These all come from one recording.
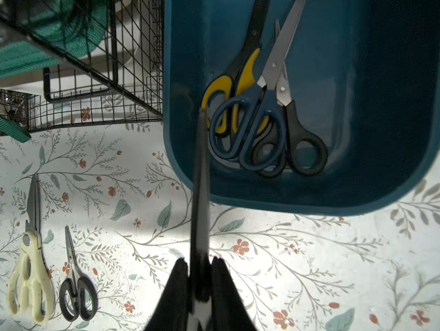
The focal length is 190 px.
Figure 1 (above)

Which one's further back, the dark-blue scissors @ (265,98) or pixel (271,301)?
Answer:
Pixel (271,301) is more distant.
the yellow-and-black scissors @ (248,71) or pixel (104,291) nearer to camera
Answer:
Pretty sure it's the yellow-and-black scissors @ (248,71).
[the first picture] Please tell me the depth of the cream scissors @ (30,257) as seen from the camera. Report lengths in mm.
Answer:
Estimated at 238 mm.
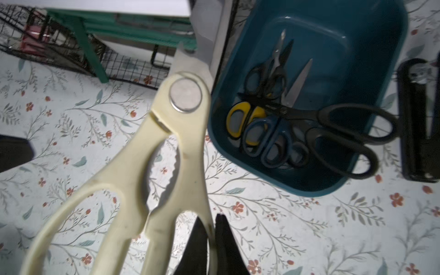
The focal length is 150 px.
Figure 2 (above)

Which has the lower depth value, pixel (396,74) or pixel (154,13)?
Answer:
It's pixel (154,13).
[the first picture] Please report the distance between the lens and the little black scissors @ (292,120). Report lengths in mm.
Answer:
Close to 174 mm.
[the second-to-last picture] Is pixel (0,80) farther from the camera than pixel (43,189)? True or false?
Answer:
false
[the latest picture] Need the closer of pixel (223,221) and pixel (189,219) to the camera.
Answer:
That's pixel (223,221).
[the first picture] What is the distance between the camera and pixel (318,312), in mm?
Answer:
It's roughly 190 mm from the lens.
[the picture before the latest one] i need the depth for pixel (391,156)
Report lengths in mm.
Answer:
Pixel (391,156) sits about 131 mm away.
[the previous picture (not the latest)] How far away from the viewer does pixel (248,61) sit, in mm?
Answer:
It's about 177 mm away.
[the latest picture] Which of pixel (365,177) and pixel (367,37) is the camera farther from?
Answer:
It's pixel (367,37).
